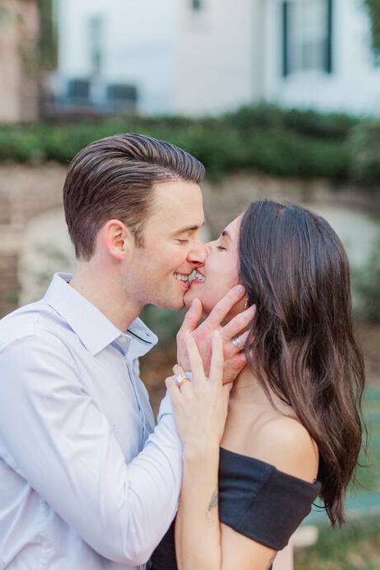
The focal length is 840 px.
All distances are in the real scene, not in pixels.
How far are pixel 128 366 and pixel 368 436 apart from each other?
77 centimetres

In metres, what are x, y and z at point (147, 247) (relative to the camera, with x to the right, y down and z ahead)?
(-0.10, -0.09, 2.02)

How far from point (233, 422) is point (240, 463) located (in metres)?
0.14

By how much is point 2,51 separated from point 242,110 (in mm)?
6093

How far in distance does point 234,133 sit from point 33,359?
12628 millimetres

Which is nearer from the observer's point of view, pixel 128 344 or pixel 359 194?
pixel 128 344

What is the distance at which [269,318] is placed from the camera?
81.1 inches

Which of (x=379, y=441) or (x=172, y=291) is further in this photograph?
(x=379, y=441)

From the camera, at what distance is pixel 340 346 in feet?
7.00

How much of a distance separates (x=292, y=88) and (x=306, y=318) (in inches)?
760

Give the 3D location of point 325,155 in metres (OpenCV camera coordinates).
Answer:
(2.35, -2.25, 14.64)

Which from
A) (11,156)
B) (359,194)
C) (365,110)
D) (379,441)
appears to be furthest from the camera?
(365,110)

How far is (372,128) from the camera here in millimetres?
13280

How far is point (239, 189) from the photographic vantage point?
1357cm

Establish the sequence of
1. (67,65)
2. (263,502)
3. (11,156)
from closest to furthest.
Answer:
1. (263,502)
2. (11,156)
3. (67,65)

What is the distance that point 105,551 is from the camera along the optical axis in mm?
1695

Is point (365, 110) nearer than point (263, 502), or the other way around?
point (263, 502)

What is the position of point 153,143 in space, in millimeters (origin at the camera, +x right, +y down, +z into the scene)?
(-88, -343, 2054)

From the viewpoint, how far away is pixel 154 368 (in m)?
11.4

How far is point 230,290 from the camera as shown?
6.92 ft

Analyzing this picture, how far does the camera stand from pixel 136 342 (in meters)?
2.18

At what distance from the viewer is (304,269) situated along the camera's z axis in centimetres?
206

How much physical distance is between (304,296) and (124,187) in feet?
1.66
